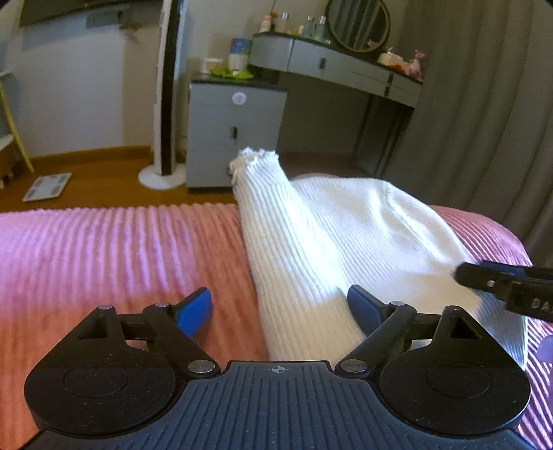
what is distance of the white ribbed garment at (331, 242) to the camera
194 mm
Tell me the distance between the camera and the spot at pixel (364, 141).
1605 mm
Relative to the camera, is the spot at pixel (358, 171) farther off than the spot at pixel (355, 263)?
yep
Please give distance of the spot at pixel (74, 279) from the white ribbed garment at (331, 242).
204 mm
Where along the depth axis is the pink bedspread at (121, 249), counting from the camera?
184 mm
The spot at pixel (401, 219) or the spot at pixel (407, 322): which one is nearer the camera?
the spot at pixel (407, 322)
Going by depth from the camera, is the spot at pixel (438, 389) the nearer one relative to the spot at pixel (74, 279)?
yep
